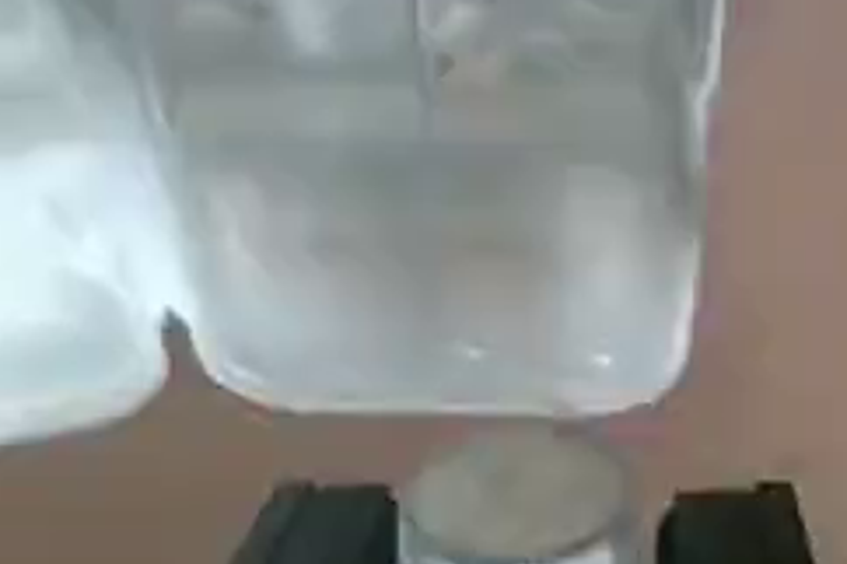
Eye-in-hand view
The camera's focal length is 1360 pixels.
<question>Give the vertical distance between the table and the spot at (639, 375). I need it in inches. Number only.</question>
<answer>0.9</answer>
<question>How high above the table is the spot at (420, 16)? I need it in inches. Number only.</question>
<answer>0.6</answer>
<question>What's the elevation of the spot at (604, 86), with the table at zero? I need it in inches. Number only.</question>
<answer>0.7</answer>
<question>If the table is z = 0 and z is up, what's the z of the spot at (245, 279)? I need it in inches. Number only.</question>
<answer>0.6</answer>
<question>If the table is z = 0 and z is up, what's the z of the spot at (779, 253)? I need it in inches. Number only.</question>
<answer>0.0</answer>
